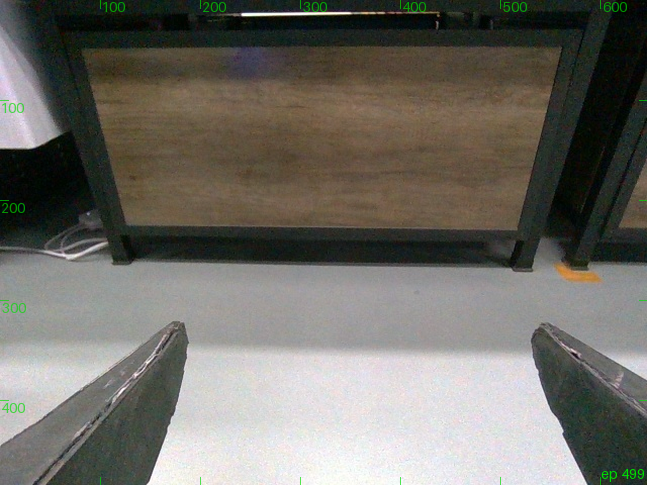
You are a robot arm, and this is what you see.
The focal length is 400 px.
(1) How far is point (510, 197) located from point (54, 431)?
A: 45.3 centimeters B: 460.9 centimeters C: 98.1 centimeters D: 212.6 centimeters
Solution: C
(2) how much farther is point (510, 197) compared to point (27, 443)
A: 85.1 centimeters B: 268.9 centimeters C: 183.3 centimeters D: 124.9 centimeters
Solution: A
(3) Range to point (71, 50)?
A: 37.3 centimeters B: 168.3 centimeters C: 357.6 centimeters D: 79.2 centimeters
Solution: D
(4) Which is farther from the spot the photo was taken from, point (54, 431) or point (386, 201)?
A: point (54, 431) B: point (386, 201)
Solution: B
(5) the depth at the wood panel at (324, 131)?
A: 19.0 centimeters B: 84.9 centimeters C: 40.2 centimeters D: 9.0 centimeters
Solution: B
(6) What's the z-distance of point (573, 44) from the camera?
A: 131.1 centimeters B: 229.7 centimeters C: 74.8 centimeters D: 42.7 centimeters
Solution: C
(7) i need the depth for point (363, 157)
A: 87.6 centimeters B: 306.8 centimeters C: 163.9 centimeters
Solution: A
